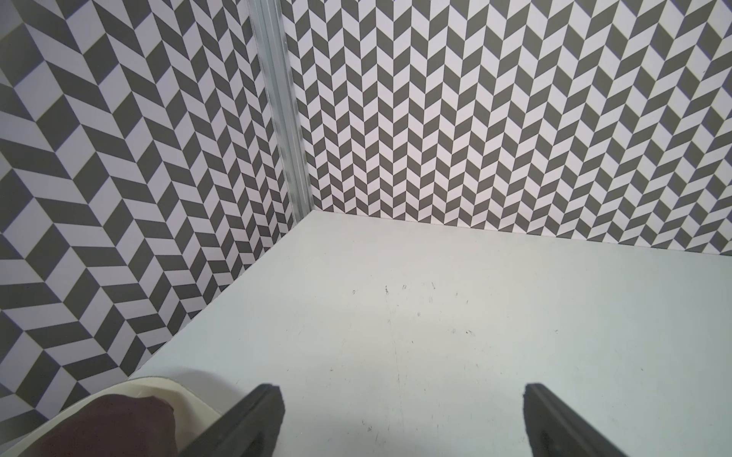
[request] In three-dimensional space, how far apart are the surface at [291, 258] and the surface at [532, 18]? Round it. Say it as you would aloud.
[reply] forty-six centimetres
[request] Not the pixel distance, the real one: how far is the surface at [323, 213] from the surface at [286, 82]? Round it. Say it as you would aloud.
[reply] twenty-three centimetres
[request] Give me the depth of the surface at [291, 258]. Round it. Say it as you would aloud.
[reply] thirty-nine centimetres
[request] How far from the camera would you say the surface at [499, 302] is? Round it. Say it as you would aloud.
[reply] thirty-two centimetres
